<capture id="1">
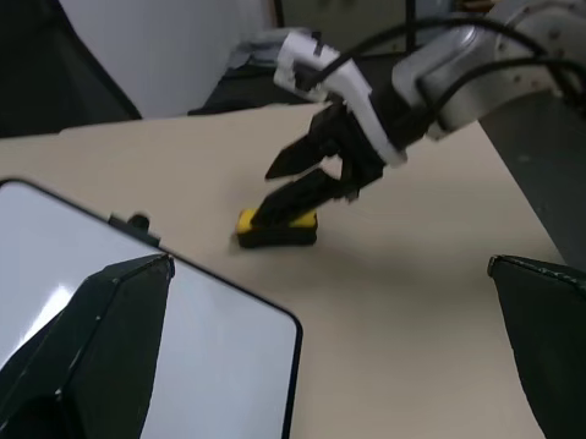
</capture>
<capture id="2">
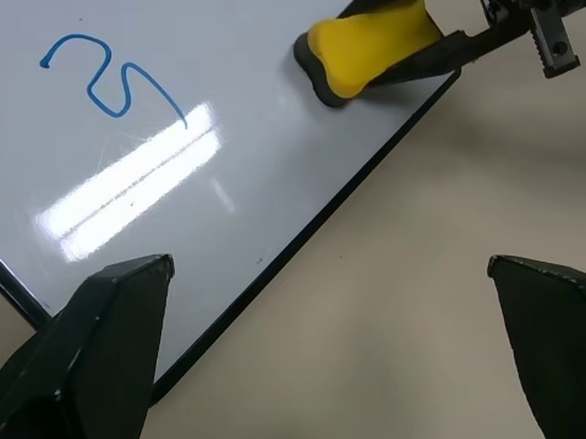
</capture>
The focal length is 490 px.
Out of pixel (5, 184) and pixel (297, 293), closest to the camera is pixel (5, 184).
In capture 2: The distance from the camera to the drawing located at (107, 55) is 174 millimeters.
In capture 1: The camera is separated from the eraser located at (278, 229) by 391 millimeters.
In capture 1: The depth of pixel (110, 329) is 70 millimeters.
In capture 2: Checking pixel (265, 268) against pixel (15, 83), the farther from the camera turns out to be pixel (265, 268).
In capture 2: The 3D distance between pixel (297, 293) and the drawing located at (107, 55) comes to 112 millimeters.
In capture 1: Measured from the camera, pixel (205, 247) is 397 millimeters away.
